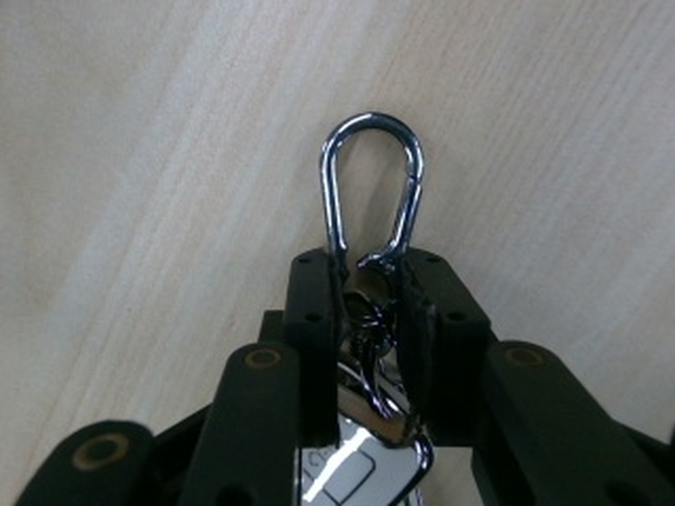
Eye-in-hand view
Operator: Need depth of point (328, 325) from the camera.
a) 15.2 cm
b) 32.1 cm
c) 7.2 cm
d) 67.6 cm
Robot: c
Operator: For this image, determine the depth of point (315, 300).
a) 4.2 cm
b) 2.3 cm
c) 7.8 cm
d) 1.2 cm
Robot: c
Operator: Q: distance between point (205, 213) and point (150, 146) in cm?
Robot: 2.0 cm
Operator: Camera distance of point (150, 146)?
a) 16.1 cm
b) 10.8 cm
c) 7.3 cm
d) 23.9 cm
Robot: b
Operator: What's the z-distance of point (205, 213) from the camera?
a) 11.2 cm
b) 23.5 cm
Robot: a
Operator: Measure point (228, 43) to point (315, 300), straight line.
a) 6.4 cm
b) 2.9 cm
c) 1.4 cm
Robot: a
